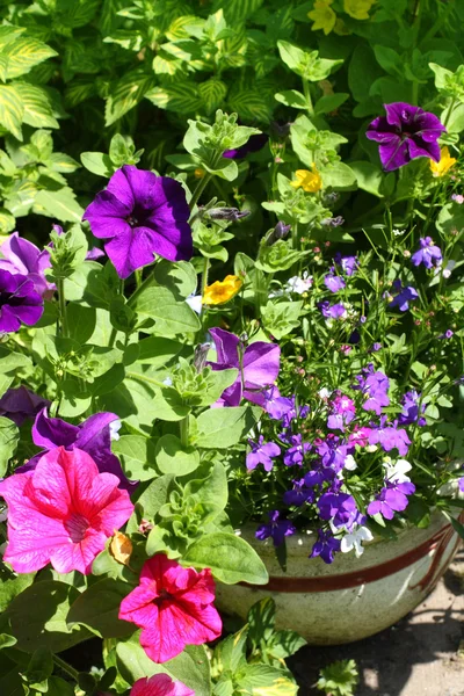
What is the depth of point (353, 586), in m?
1.17
